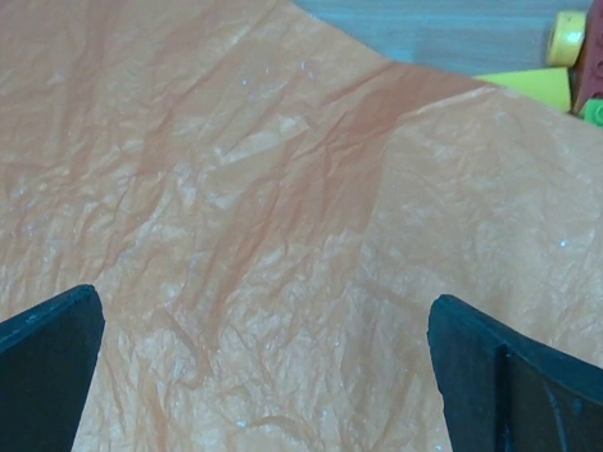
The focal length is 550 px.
range to the paper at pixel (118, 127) from gripper tips (cm) ... 24.2
